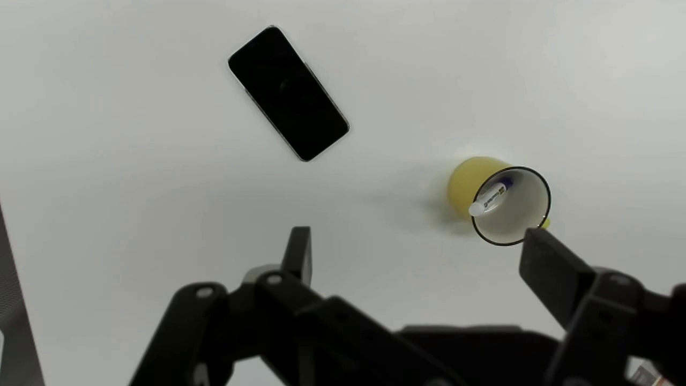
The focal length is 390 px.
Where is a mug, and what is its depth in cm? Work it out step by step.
Position in the image: (467, 182)
Opposite edges: (449, 189), (547, 216)
Span in pixels = sqrt((547 - 449)^2 + (216 - 189)^2) = 102 px
Physical span ≈ 11.7 cm
Distance from the camera = focal length * physical span / span in pixels = 390 * 11.7 / 102 = 44.7 cm
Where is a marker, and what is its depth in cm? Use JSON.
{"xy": [490, 198], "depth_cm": 44.1}
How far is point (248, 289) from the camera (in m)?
0.118
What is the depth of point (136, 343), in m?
0.540
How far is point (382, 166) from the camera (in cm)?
50.3
